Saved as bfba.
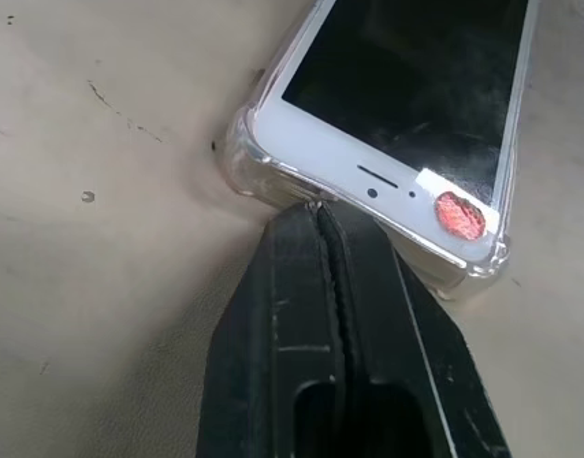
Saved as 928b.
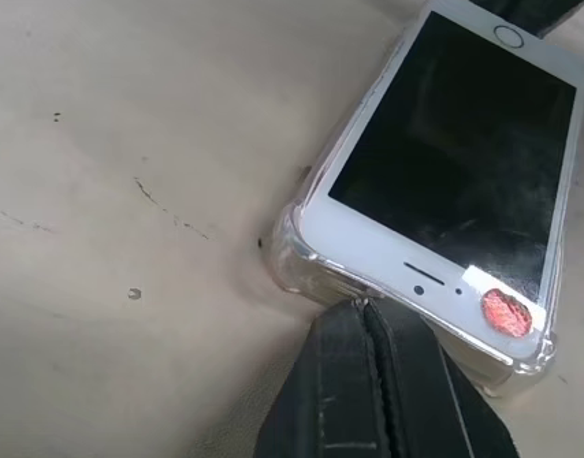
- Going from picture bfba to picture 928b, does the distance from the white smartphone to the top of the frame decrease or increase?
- Increase.
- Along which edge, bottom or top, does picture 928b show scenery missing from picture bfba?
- Top.
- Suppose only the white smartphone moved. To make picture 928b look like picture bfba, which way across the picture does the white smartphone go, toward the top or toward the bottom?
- Toward the top.
